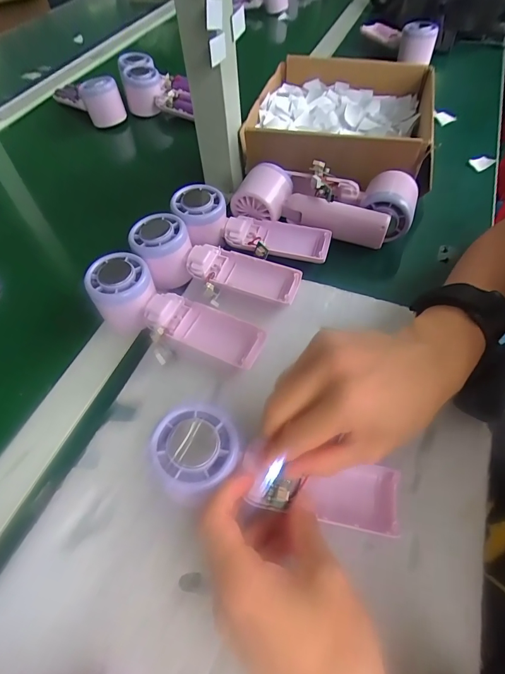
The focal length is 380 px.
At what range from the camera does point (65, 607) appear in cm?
23.4

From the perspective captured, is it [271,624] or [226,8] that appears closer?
[271,624]

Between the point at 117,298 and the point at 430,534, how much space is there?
0.966 ft

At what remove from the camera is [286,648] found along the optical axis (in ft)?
0.556

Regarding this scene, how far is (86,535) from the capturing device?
259 millimetres

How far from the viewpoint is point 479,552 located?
9.71 inches

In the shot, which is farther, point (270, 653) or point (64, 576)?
point (64, 576)

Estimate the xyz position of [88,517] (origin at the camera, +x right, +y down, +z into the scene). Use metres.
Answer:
(-0.114, 0.125, 0.266)

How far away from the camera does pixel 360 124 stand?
19.56 inches

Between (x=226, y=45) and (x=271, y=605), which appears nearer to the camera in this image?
(x=271, y=605)

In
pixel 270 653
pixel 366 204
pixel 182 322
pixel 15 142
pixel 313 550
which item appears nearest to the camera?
pixel 270 653

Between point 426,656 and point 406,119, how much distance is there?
0.556 metres

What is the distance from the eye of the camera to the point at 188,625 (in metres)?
0.230

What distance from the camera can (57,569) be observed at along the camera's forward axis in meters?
0.247

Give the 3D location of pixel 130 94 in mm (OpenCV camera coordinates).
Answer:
(-188, -373, 592)

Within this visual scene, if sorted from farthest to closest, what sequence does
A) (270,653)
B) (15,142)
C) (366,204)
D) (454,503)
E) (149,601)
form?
1. (15,142)
2. (366,204)
3. (454,503)
4. (149,601)
5. (270,653)

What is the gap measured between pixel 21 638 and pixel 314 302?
31.8 cm

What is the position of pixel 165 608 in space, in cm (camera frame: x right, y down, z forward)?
(-5.3, 16.6, 23.5)

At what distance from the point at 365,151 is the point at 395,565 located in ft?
1.284

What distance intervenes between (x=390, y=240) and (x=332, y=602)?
338 millimetres

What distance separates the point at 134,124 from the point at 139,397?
509 millimetres

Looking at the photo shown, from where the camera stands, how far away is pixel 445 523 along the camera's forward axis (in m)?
0.256

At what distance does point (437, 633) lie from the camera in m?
0.219
